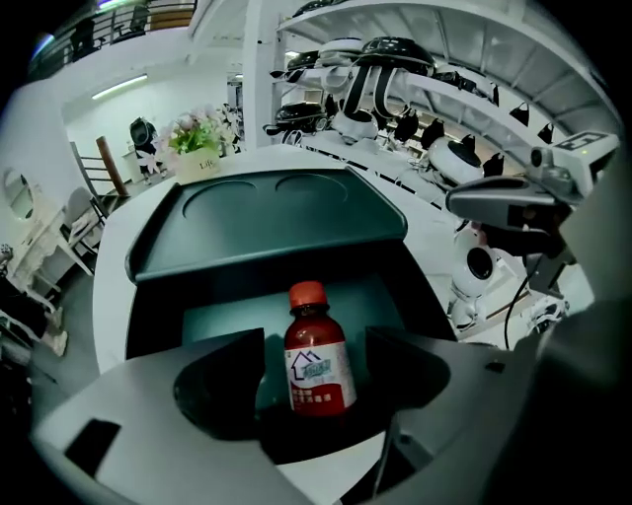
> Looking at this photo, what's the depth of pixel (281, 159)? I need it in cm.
42.1 cm from the camera.
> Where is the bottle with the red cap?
In the dark green box
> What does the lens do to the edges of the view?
Fisheye distortion with dark corners
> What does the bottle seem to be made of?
Plastic
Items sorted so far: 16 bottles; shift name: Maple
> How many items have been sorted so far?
So far, 16 bottles have been sorted.
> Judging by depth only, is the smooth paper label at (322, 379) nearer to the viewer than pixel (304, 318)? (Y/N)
Y.
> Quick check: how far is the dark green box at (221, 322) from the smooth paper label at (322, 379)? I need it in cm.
That's roughly 10.7 cm.
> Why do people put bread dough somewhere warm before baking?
Warmth helps the yeast make the dough rise.
